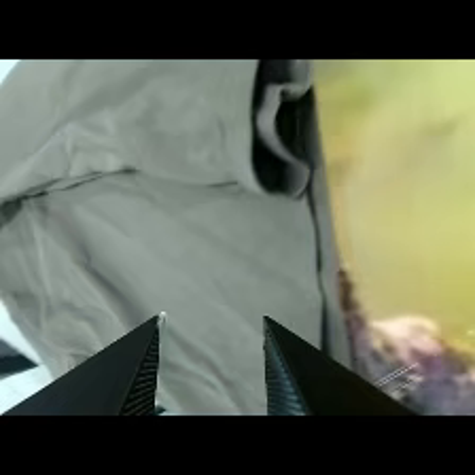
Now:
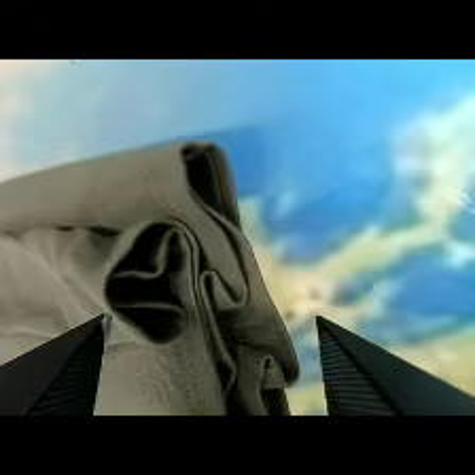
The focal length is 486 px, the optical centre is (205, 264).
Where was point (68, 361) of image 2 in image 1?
on the gripper
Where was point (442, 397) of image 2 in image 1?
on the gripper
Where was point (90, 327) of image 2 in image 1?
on the gripper
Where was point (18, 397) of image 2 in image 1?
on the gripper
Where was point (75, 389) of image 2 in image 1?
on the gripper
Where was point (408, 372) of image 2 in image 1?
on the gripper
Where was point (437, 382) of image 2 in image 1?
on the gripper
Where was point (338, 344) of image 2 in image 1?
on the gripper
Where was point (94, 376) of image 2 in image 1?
on the gripper
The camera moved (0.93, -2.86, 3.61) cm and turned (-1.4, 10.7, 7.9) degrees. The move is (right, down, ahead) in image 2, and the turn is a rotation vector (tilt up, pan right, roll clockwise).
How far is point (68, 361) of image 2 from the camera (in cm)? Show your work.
Same point in image 1: it moves with the camera, so can't triangulate
Depth ≈ 15.0 cm
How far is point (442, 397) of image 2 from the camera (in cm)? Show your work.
Same point in image 1: it moves with the camera, so can't triangulate
Depth ≈ 13.2 cm
